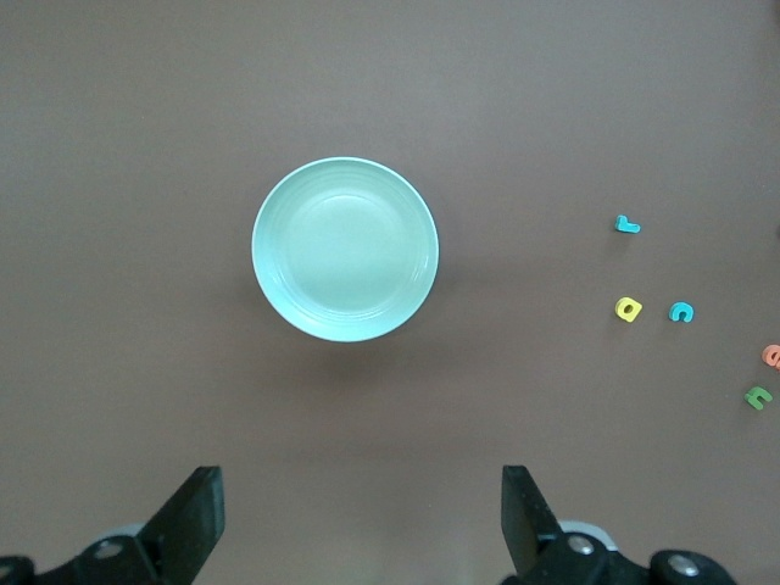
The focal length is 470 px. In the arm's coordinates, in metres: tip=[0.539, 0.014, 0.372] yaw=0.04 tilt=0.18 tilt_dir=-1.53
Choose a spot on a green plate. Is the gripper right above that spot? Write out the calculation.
Green plate: pixel (345, 243)
Going straight down, the gripper lands at: (383, 262)
Offset right in the image: about -0.041 m
Offset up in the image: about 0.023 m
Image right, in the arm's axes = (cos(yaw), sin(yaw)) = (cos(0.04), sin(0.04)) = (0.999, 0.040)
Image up, in the arm's axes = (-sin(yaw), cos(yaw)) = (-0.040, 0.999)
Move = offset right * image right + offset up * image up = -0.041 * (0.999, 0.040) + 0.023 * (-0.040, 0.999) = (-0.042, 0.021) m
Goal = tip + move = (0.539, 0.014) + (-0.042, 0.021) = (0.497, 0.035) m
Distance to move = sqrt((-0.042)^2 + 0.021^2) = 0.047 m
Lined up (within 0.02 m)? 0.047 >= 0.02, so no
